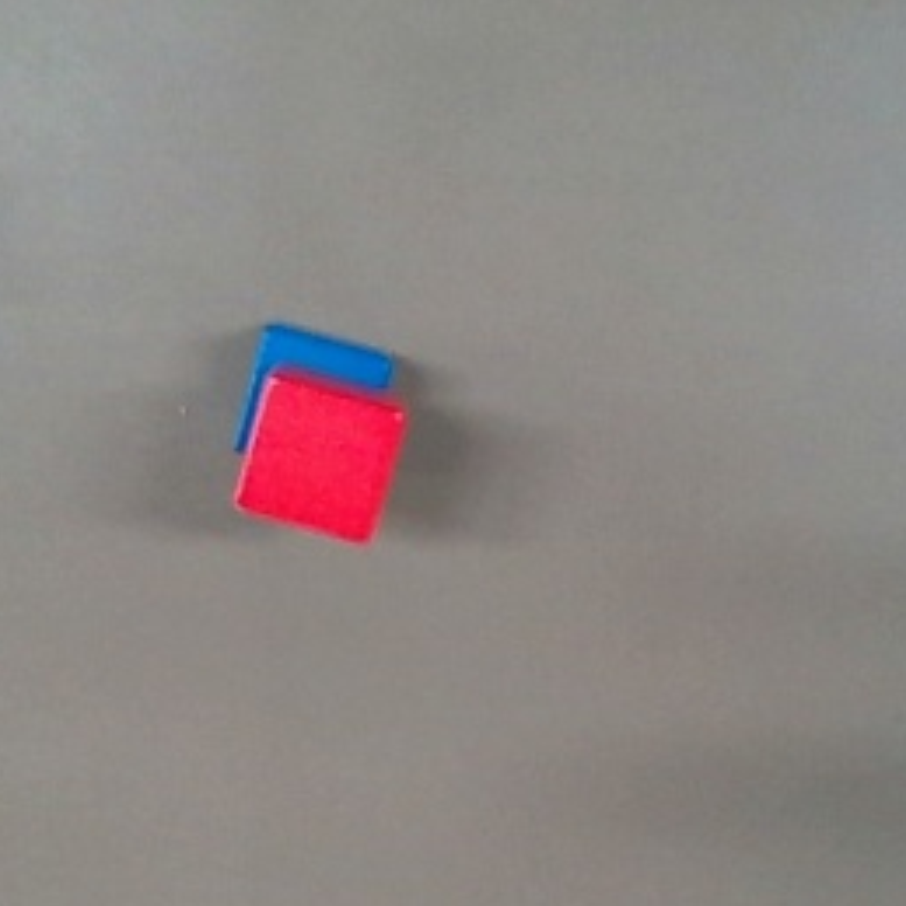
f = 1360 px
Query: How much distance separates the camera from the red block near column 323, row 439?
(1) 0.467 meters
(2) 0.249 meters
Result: (1)
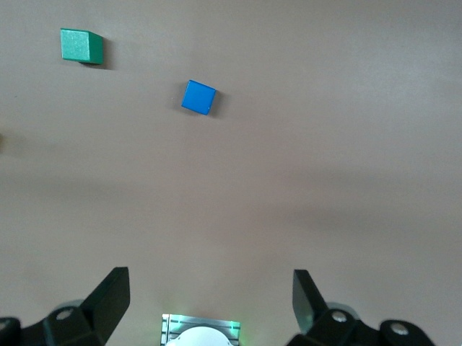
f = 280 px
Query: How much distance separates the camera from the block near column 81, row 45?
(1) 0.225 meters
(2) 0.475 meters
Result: (2)
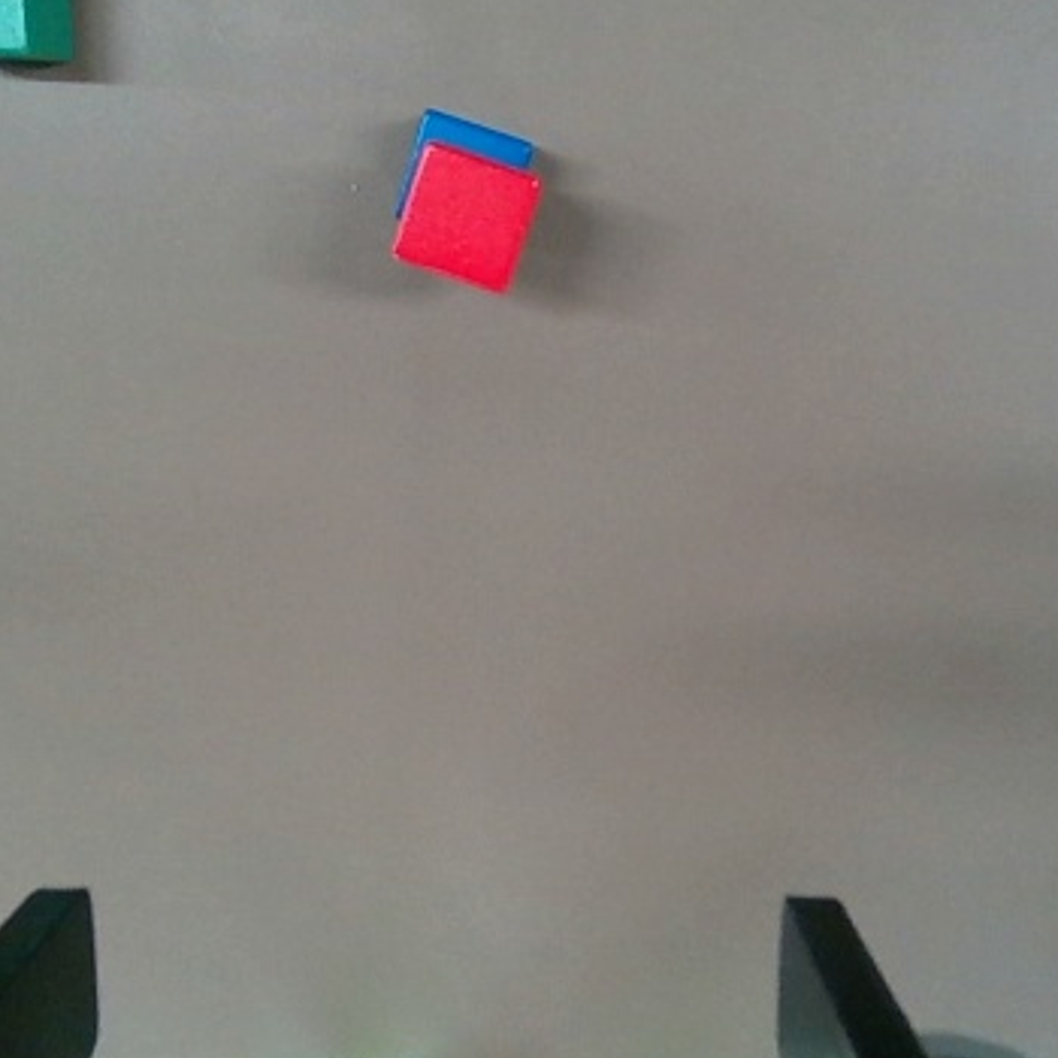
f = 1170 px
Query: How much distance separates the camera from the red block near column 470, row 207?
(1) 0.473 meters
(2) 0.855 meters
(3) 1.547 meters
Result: (1)
